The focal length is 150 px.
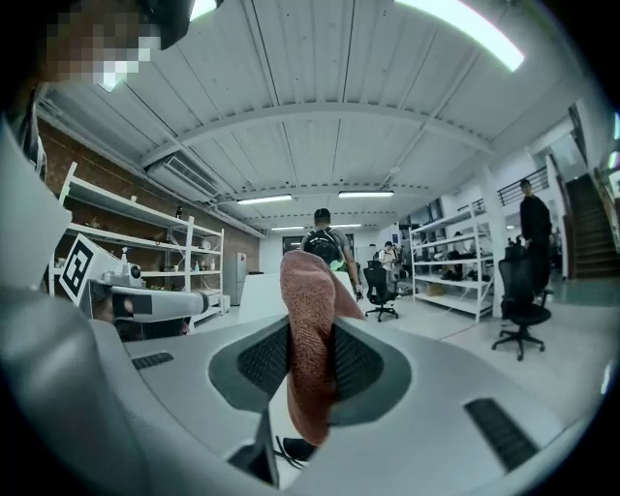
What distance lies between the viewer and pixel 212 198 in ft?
9.150

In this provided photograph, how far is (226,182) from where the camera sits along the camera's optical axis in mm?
2815

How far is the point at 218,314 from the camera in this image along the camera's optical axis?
293.4 centimetres

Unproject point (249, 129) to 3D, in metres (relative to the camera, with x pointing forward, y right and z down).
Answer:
(1.603, -0.847, -1.580)

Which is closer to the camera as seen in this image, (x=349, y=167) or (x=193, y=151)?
(x=193, y=151)

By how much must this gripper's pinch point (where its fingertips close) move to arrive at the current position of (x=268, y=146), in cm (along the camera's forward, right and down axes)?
(187.6, -65.7, -158.2)

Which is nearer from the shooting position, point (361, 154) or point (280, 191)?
point (361, 154)

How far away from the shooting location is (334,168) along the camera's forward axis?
8.479 ft

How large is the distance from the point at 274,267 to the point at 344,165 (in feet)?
13.994

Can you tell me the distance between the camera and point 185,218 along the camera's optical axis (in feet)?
8.846

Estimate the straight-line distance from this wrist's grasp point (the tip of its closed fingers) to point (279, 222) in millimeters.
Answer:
5201

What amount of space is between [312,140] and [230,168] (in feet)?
5.322

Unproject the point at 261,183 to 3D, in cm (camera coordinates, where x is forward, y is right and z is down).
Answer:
(302.8, -112.3, -136.7)

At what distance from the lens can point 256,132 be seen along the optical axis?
5.494ft

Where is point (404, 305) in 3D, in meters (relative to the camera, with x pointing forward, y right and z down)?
(3.025, 2.238, 1.467)

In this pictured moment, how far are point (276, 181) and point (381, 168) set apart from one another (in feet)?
7.159

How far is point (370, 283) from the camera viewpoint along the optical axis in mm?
2685

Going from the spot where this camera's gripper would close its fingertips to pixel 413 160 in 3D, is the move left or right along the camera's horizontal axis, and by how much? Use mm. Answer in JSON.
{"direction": "right", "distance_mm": 1874}

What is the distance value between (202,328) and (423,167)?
529.2 cm

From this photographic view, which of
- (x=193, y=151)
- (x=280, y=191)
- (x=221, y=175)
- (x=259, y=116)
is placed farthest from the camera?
(x=280, y=191)

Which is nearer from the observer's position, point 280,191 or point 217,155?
point 217,155

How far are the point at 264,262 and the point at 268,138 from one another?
4.448m

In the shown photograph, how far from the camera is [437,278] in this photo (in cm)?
258.5

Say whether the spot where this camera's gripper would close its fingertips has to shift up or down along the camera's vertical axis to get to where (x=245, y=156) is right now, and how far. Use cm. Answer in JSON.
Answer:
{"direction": "up", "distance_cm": 155.3}

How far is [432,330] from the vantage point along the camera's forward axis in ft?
5.431

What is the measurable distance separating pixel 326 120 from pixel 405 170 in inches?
76.47

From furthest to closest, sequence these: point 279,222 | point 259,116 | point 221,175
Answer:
point 279,222, point 221,175, point 259,116
